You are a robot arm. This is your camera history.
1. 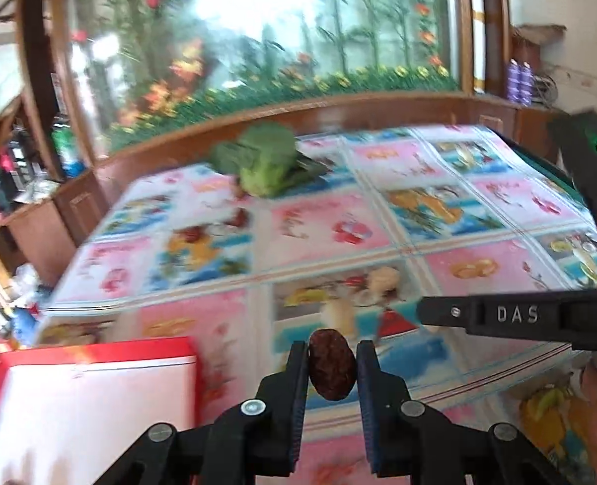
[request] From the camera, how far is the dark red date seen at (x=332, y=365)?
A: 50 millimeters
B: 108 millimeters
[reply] B
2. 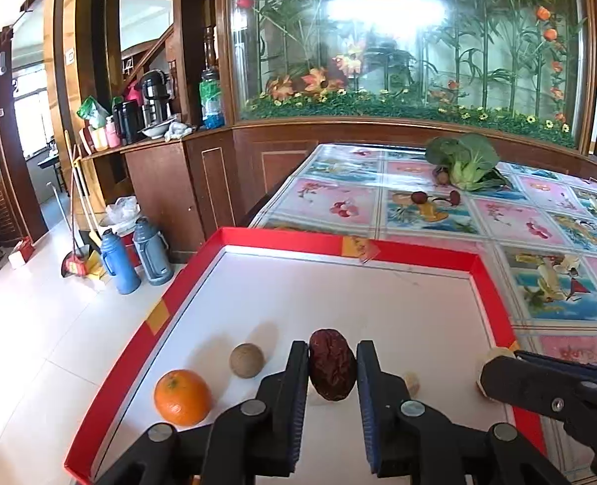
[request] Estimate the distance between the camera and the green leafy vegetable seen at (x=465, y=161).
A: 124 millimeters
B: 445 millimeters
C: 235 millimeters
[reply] B
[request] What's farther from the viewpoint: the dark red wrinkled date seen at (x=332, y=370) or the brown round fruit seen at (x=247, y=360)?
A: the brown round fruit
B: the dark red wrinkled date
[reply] A
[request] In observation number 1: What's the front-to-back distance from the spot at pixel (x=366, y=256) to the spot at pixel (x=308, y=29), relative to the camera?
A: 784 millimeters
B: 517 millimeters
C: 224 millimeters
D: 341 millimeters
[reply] A
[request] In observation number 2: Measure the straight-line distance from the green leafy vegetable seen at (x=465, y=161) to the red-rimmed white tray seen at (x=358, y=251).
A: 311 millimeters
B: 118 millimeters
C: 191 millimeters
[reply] A
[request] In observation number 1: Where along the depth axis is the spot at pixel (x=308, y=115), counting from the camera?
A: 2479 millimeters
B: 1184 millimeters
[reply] B
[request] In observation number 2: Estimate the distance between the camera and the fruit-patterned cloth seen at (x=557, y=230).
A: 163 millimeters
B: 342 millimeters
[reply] B
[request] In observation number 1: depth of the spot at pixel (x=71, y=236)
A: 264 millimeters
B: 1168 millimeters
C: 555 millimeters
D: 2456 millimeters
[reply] B
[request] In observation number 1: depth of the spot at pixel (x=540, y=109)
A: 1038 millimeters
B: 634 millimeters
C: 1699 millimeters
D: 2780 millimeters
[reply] A
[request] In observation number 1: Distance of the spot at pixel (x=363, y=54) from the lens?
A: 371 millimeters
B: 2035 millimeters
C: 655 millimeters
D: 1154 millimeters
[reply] D
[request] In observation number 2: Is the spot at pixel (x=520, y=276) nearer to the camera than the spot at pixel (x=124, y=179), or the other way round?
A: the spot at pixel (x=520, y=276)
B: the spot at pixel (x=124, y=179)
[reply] A
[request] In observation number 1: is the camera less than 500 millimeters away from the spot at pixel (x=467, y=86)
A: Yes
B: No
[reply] B
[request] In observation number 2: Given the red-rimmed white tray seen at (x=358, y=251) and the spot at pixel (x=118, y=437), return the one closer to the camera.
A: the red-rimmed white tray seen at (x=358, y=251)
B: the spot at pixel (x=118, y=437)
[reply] B
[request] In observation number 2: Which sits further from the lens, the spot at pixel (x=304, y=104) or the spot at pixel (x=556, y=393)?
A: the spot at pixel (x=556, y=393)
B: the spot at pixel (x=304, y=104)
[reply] B
